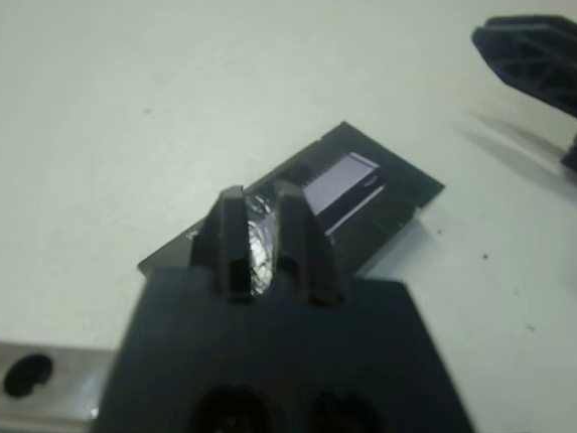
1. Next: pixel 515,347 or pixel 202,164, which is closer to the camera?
pixel 515,347
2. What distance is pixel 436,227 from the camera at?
~13.2 centimetres
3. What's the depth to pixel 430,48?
~20.8 centimetres
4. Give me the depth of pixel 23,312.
~9.4 centimetres
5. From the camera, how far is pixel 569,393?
~10.1 centimetres
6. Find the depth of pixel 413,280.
~11.8 centimetres
